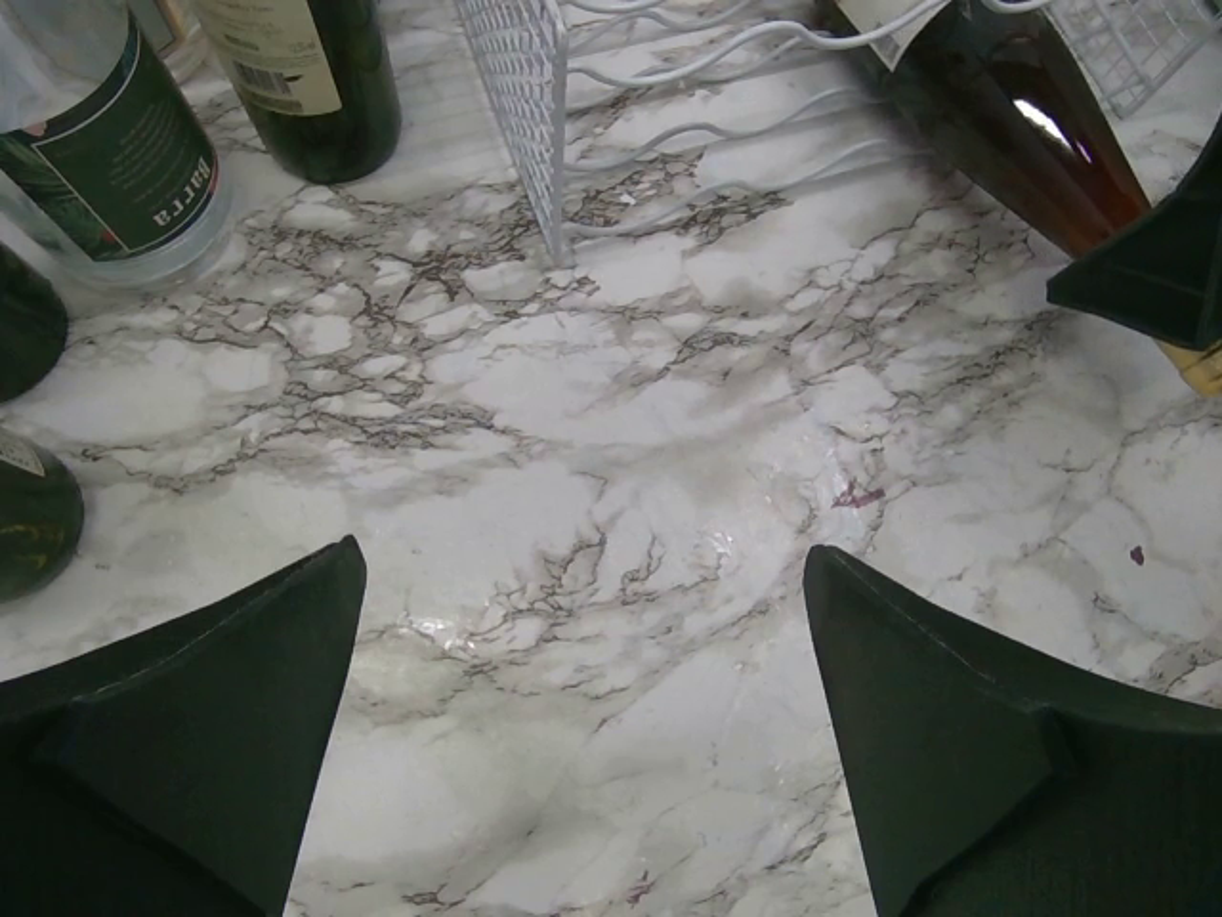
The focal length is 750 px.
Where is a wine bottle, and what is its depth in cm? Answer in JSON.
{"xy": [41, 495], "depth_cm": 29.8}
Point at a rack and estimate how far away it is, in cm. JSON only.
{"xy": [583, 62], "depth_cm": 43.1}
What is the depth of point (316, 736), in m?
0.12
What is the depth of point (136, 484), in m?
0.34
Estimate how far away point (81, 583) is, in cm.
32.5
